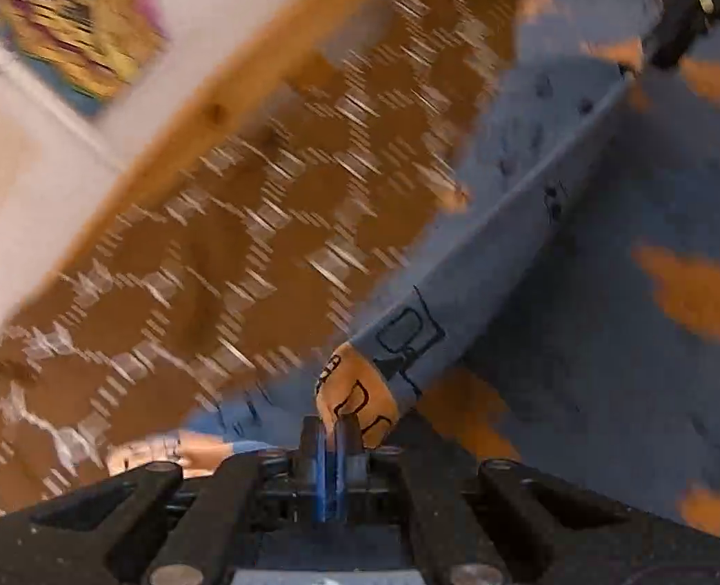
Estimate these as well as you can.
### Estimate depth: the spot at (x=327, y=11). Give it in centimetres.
51.9

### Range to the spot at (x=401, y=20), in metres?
0.511

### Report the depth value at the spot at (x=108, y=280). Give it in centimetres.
37.4

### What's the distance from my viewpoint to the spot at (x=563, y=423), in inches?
9.0

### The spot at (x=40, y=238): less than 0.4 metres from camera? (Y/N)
N.

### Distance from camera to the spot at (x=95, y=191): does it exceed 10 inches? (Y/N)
Y.

